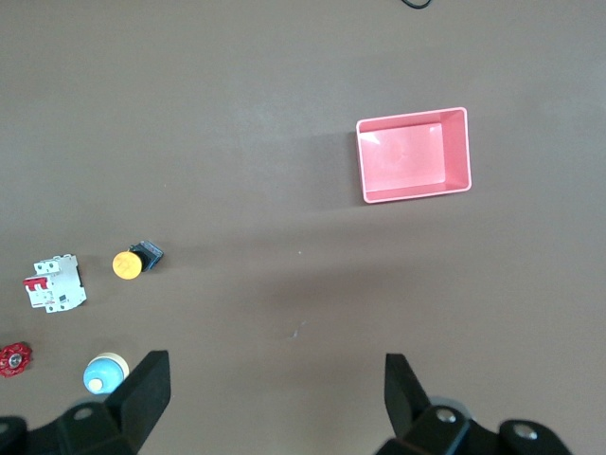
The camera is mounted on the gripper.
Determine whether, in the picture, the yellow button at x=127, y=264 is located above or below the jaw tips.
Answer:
above
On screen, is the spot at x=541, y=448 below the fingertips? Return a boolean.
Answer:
true
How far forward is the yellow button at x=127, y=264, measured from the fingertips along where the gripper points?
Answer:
approx. 33.5 cm
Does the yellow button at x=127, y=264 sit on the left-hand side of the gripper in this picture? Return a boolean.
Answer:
true
